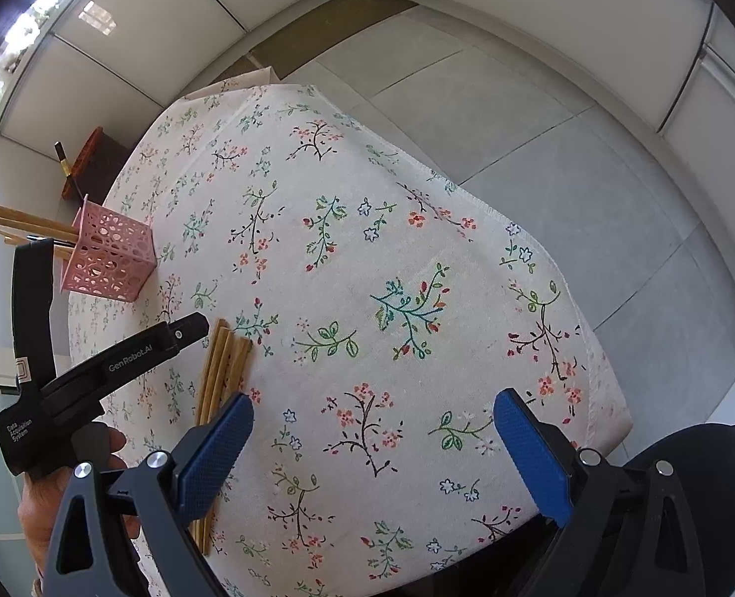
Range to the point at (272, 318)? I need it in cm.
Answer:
20
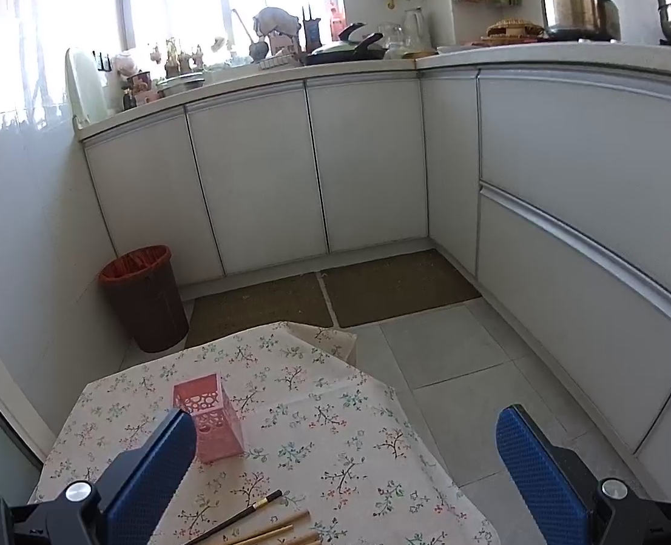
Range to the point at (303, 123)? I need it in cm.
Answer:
120
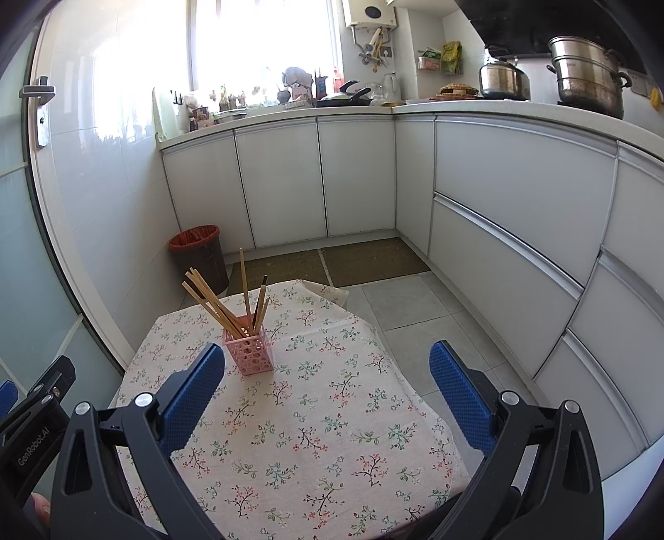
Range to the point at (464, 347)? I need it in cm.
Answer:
78
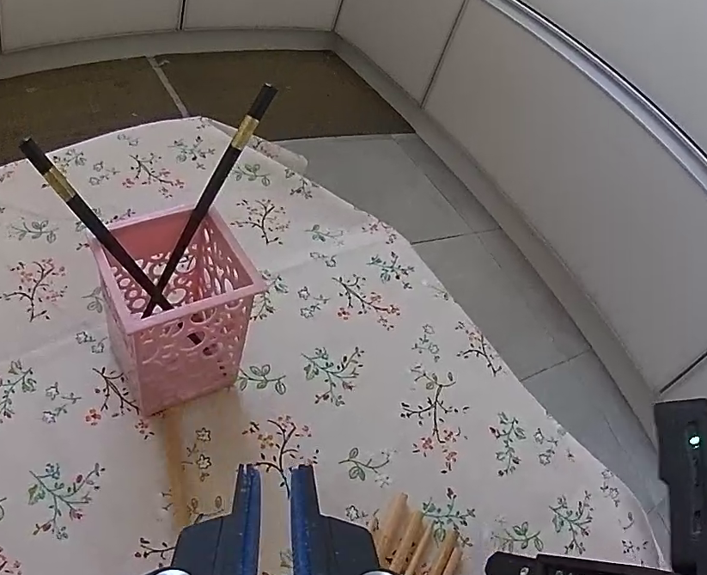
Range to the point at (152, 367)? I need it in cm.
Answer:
27
